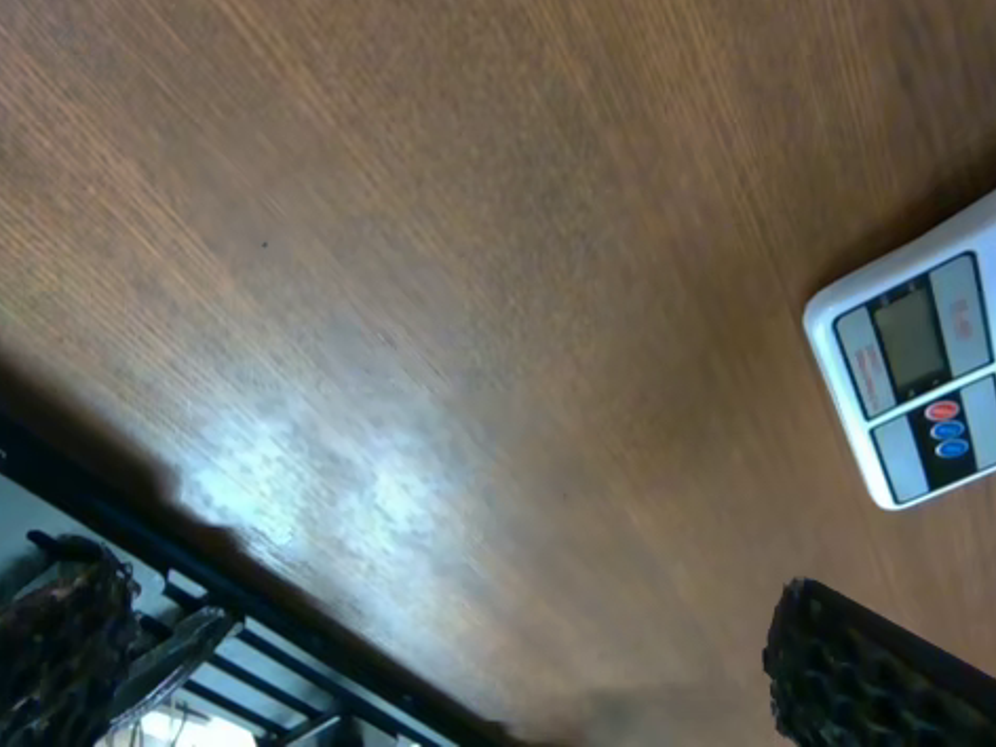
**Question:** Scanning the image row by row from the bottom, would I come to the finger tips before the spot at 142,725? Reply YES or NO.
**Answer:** NO

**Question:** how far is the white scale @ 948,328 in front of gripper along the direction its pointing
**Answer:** 18.7 cm

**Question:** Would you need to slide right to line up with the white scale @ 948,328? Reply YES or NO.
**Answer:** YES

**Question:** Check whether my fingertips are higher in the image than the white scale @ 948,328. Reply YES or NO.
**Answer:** NO

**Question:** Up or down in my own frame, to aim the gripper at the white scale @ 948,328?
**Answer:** down

